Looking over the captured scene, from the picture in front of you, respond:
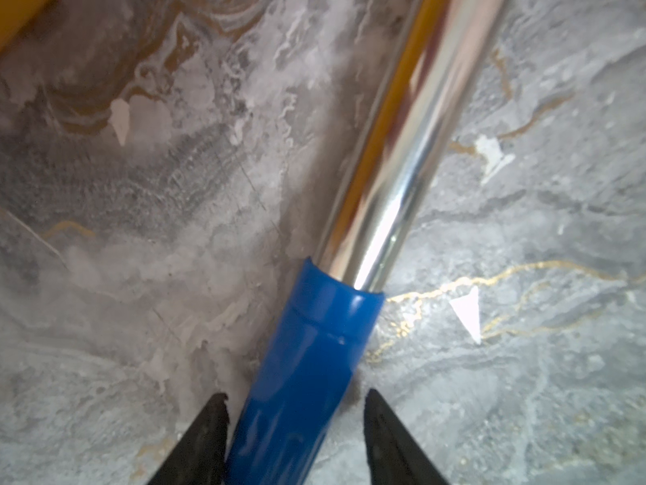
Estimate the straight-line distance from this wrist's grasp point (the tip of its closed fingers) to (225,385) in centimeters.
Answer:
2.7

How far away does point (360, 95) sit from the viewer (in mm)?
85

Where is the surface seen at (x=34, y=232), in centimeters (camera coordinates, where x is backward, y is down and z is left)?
(-8.4, -0.3, 10.0)

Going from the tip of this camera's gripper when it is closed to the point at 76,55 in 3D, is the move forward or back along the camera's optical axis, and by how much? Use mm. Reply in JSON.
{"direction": "back", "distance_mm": 17}

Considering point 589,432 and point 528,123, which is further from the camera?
point 589,432

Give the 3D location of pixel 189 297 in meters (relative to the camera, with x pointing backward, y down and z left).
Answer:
(-0.091, 0.018, 0.048)

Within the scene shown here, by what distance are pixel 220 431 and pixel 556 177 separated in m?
0.12

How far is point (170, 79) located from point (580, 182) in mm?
131

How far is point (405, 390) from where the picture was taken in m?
0.10

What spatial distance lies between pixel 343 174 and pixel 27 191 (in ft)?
0.35

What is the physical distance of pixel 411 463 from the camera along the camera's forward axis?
0.06m

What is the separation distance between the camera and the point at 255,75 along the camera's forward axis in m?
0.08

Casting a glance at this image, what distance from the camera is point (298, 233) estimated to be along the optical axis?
0.09 m

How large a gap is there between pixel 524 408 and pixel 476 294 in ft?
0.15

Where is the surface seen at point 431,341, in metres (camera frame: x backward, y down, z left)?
(-0.100, 0.033, -0.037)

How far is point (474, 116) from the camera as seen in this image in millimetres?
88

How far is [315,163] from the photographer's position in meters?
0.09

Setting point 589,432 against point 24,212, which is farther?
point 589,432

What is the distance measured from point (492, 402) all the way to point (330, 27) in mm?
131

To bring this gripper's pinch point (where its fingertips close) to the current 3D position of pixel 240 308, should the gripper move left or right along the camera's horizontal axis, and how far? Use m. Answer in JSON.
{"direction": "left", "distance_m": 0.019}

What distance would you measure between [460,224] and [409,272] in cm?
2.2

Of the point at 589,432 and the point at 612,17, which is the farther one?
the point at 589,432

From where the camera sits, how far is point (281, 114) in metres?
0.08

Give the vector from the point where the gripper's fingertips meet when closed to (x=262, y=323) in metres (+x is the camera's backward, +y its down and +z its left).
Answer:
(-0.001, -0.025, 0.012)

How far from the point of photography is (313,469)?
10.6cm
